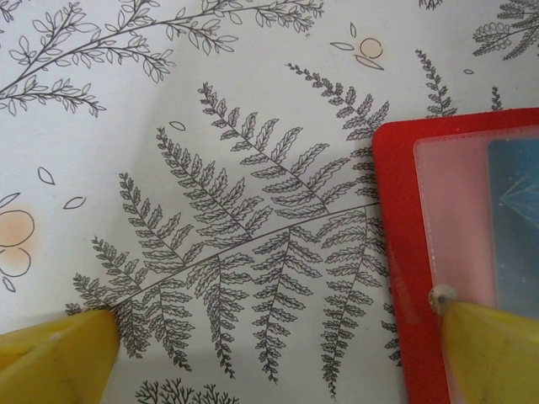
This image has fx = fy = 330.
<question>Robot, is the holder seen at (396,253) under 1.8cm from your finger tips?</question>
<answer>No</answer>
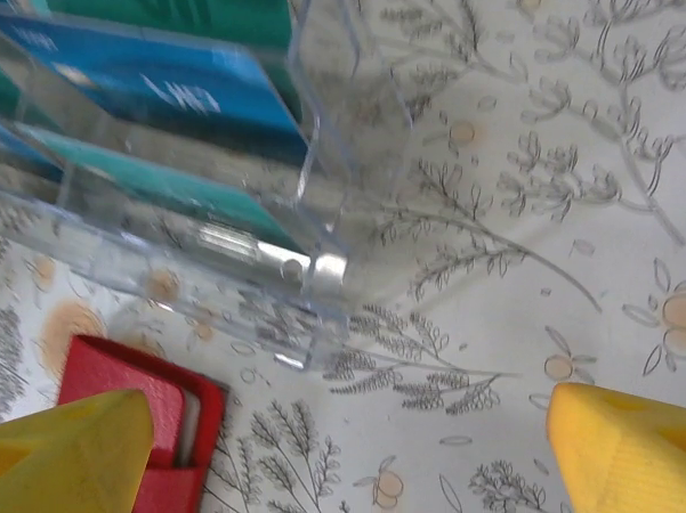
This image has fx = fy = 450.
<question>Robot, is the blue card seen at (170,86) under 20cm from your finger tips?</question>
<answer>Yes</answer>
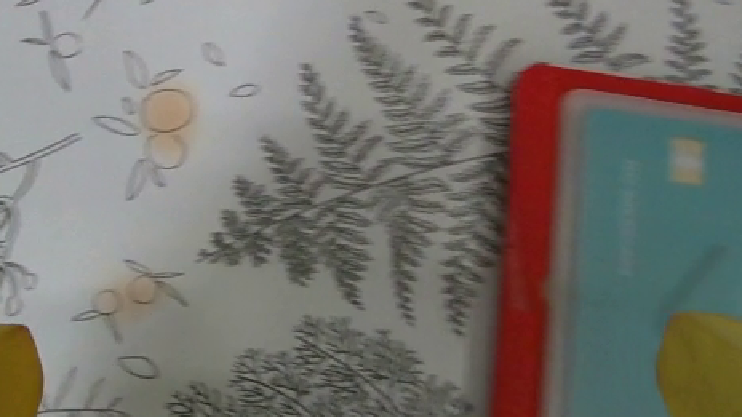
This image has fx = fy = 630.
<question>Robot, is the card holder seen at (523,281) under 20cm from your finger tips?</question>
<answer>Yes</answer>
